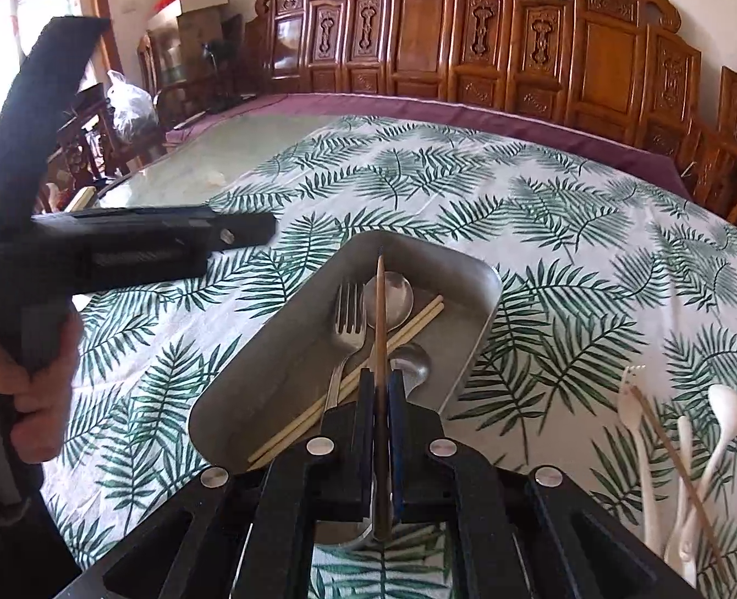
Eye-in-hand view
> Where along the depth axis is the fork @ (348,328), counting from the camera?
264 mm.
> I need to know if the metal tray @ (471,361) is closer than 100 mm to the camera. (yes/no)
No.
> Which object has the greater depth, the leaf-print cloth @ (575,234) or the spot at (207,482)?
The leaf-print cloth @ (575,234).
